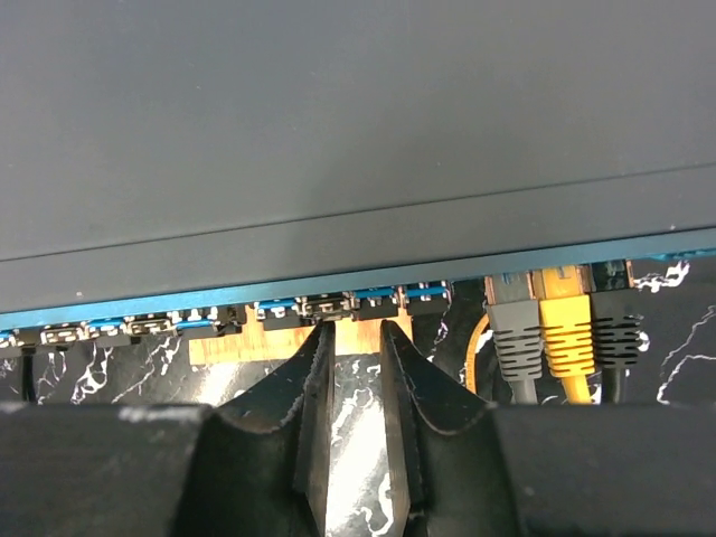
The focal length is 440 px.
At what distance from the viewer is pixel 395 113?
120 mm

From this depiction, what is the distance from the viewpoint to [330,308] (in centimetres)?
12.8

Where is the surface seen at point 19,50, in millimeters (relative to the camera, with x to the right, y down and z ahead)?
(-108, -70, 136)

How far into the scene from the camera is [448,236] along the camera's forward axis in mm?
116

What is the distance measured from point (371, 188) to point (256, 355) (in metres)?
0.346

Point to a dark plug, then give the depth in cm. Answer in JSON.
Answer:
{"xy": [328, 305], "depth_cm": 12.7}

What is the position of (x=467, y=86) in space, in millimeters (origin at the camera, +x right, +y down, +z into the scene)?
(28, -51, 118)

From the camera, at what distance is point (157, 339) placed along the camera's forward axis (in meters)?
0.453

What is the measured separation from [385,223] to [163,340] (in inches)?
15.94

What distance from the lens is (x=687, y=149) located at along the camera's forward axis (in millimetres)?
110

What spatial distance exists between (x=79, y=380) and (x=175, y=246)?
0.430 metres

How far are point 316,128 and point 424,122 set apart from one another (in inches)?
1.18

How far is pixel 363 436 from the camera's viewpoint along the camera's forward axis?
16.79 inches

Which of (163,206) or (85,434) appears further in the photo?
(163,206)

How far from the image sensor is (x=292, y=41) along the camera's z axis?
126 mm

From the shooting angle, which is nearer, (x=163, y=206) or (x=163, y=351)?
(x=163, y=206)

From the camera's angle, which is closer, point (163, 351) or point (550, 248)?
point (550, 248)

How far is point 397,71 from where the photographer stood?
0.121 meters
